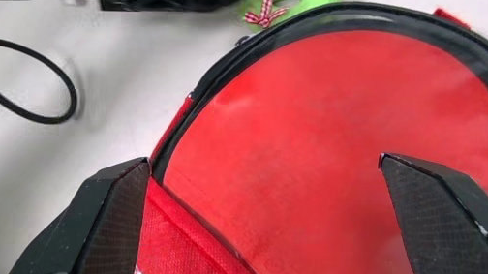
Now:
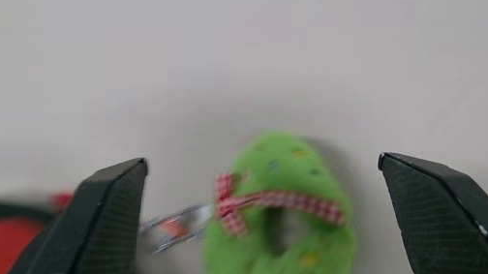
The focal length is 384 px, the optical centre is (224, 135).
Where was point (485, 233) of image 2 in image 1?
on the gripper
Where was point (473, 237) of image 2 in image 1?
on the gripper
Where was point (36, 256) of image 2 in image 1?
on the gripper
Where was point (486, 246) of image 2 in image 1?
on the gripper
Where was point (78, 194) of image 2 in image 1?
on the gripper
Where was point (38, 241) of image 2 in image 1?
on the gripper
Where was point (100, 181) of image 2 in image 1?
on the gripper
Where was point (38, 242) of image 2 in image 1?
on the gripper
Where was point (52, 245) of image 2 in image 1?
on the gripper
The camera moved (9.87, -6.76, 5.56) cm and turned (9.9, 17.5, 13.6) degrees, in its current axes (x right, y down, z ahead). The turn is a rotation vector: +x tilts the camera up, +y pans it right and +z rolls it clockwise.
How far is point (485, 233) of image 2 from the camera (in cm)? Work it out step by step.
In image 1: it moves with the camera, so can't triangulate
Depth ≈ 6.5 cm
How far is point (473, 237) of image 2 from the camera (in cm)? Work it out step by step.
In image 1: it moves with the camera, so can't triangulate
Depth ≈ 6.7 cm
